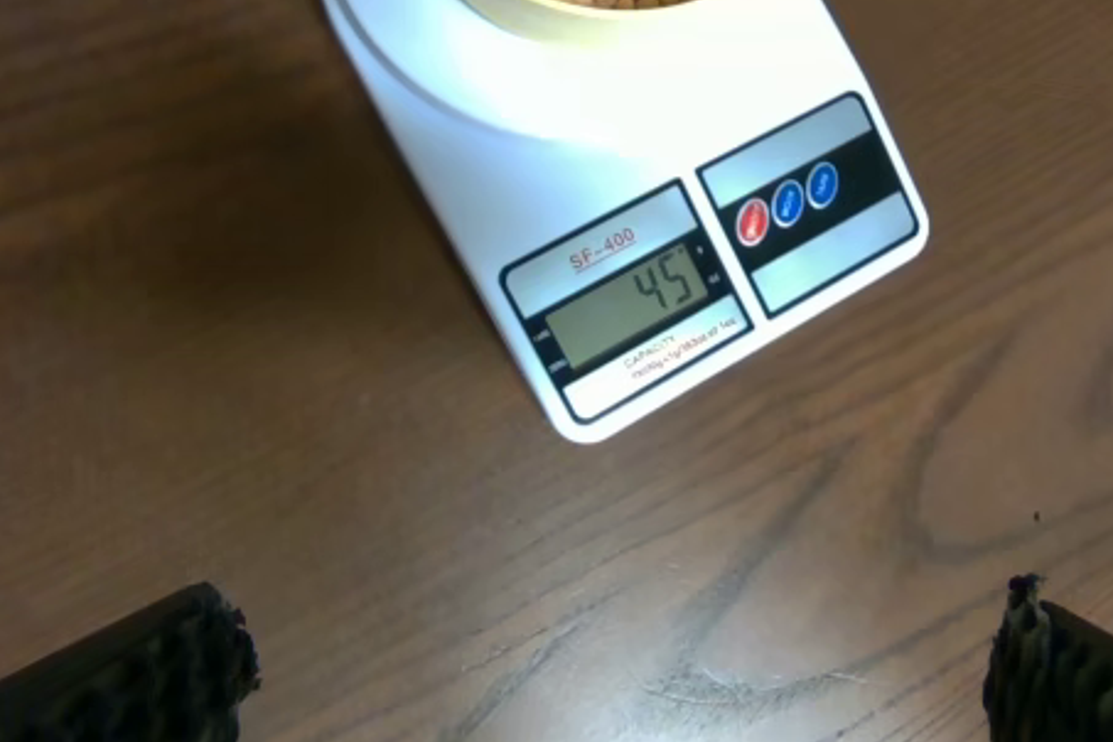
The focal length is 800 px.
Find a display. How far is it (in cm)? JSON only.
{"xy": [659, 288], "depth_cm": 25.5}
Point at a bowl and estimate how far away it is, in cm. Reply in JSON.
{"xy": [551, 20], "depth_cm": 19.8}
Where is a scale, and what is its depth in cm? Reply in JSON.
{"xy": [664, 180], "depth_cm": 25.5}
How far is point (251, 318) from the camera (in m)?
0.248
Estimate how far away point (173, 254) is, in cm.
24.5
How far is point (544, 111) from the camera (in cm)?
23.5
